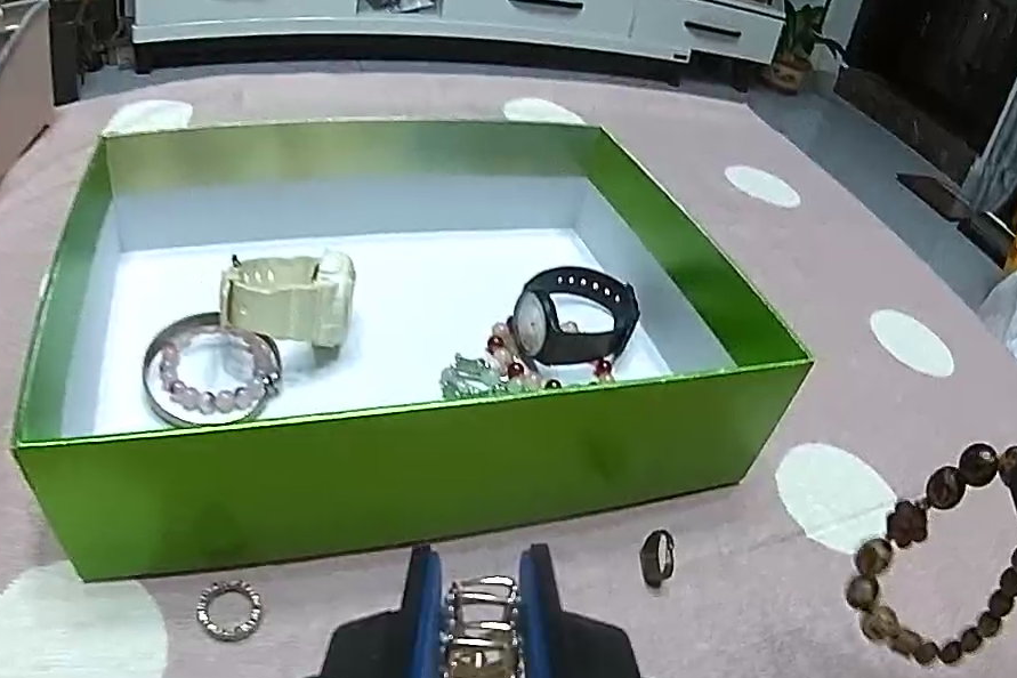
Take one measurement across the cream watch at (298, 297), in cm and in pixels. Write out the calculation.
True span: about 5.7 cm
Endpoints: (221, 287), (352, 305)
Span in pixels = sqrt((352 - 221)^2 + (305 - 287)^2) = 132 px
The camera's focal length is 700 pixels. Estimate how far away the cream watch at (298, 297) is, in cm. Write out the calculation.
Distance = focal length * true span / span in pixels = 700 * 5.7 / 132 = 30.2 cm
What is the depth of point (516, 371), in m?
0.320
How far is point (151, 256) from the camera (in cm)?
34.5
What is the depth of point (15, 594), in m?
0.203
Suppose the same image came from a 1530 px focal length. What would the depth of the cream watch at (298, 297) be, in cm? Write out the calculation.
Distance = focal length * true span / span in pixels = 1530 * 5.7 / 132 = 66.1 cm
